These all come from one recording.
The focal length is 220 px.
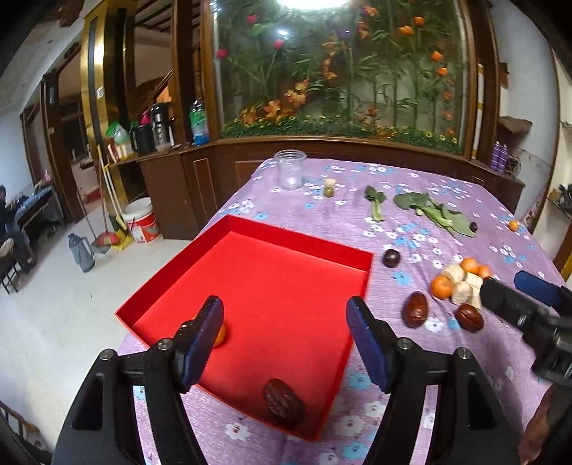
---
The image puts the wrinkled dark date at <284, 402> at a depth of 139 millimeters.
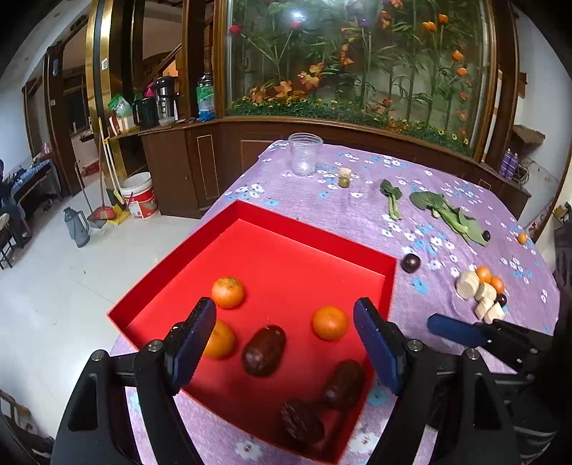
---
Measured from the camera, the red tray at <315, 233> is 283 millimeters away.
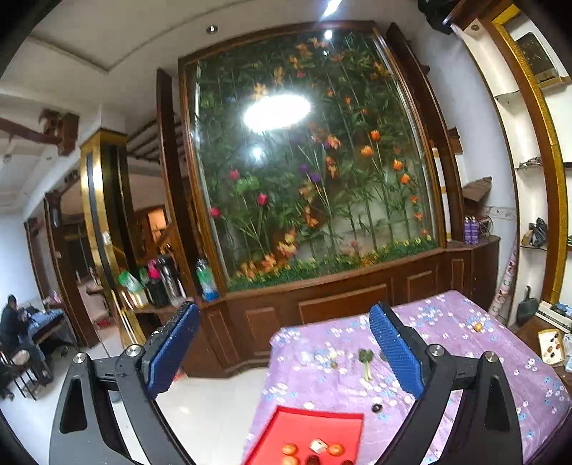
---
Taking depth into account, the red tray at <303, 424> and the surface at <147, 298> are 1715 millimeters apart.
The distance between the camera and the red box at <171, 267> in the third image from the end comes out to 259 millimeters.
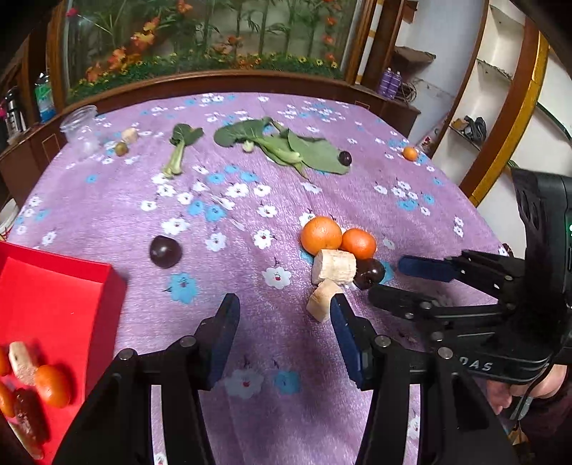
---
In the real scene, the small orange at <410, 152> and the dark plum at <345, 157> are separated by 203 millimeters, point to point.
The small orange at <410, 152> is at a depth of 391 millimeters.
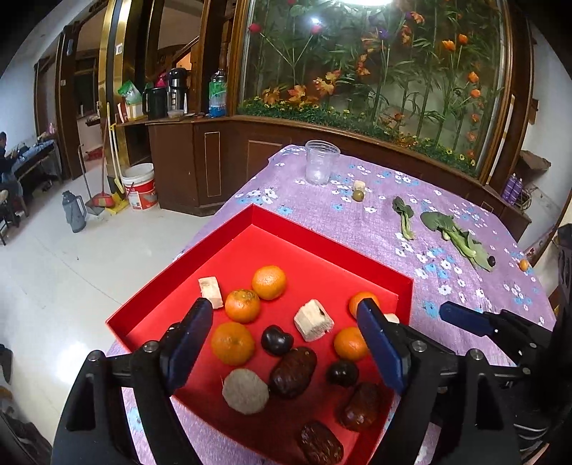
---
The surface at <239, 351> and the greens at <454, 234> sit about 468 millimeters from each other.
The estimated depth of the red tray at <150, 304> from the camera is 180 millimeters.
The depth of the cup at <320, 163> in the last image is 442 millimeters.
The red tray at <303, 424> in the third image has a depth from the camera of 421 millimeters.
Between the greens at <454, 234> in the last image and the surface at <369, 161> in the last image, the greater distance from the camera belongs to the surface at <369, 161> in the last image.
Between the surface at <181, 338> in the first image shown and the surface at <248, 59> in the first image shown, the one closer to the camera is the surface at <181, 338> in the first image shown.
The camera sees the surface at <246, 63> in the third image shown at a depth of 1377 millimeters.
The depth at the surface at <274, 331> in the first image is 222 millimeters.
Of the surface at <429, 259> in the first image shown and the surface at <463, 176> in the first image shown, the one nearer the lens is the surface at <429, 259> in the first image shown.
